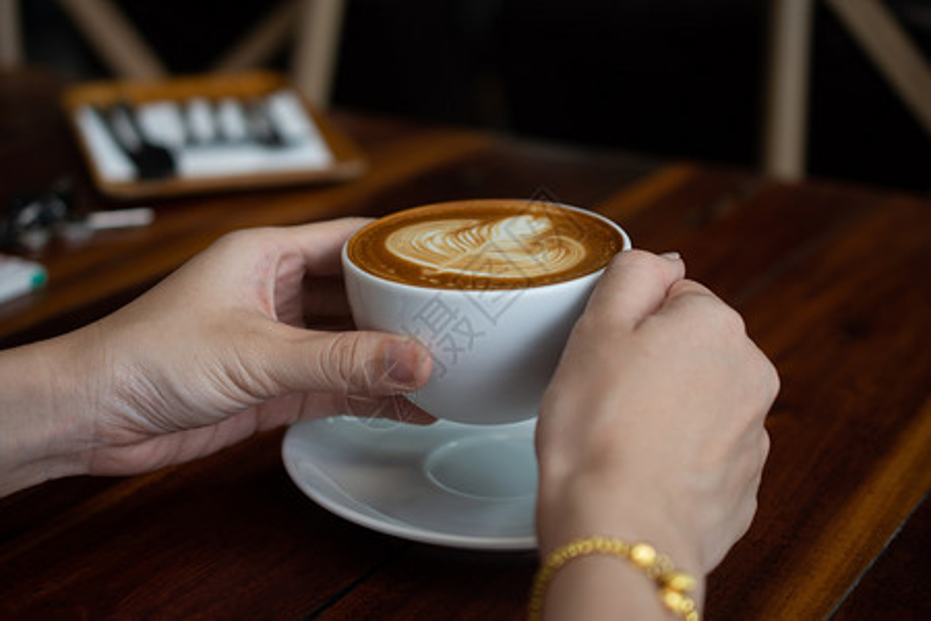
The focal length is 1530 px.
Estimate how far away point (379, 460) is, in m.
0.567
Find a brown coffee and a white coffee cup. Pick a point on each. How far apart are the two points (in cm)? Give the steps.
Brown coffee: pixel (485, 245), depth ≈ 56.1 cm
White coffee cup: pixel (476, 338), depth ≈ 51.6 cm
Gap across the image ≈ 3.4 cm
Depth gap = 56.1 − 51.6 = 4.5 cm
Distance = √(gap across the image² + depth gap²) = √(3.4² + 4.5²) = 5.6 cm
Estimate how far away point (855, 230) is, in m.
0.775
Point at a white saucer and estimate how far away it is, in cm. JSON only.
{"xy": [421, 479], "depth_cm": 55.6}
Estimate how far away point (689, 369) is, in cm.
49.3
